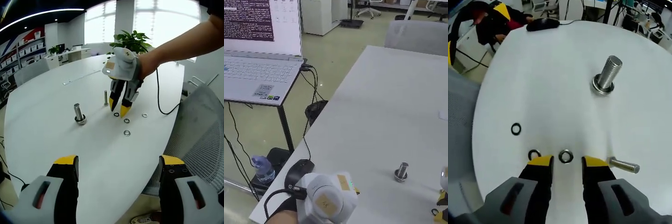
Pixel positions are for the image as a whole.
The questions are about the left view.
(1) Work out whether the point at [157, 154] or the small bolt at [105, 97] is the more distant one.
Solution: the small bolt at [105, 97]
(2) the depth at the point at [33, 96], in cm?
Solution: about 44.4 cm
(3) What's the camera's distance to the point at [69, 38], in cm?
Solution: about 334.6 cm
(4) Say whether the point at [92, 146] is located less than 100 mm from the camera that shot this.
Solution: nope
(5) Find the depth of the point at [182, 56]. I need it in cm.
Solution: about 20.4 cm
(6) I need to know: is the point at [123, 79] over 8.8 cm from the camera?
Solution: yep
